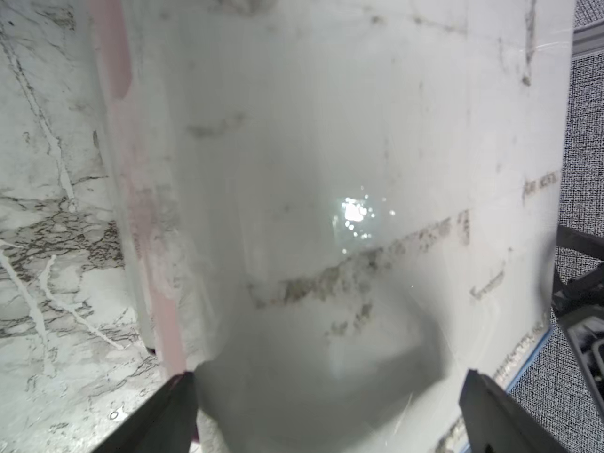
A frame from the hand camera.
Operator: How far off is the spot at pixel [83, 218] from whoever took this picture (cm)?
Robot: The spot at pixel [83, 218] sits about 22.9 centimeters away.
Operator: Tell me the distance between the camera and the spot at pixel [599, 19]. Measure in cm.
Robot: I'd say 49.4 centimeters.
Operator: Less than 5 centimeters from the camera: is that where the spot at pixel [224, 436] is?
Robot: no
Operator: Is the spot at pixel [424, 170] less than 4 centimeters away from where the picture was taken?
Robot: no
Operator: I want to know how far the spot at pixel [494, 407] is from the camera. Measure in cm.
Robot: I'd say 7.6 centimeters.
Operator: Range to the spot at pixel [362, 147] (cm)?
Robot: The spot at pixel [362, 147] sits about 7.4 centimeters away.
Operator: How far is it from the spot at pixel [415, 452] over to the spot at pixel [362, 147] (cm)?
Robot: Approximately 10.7 centimeters.
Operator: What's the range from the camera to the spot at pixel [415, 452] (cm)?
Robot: Its depth is about 11.6 centimeters.
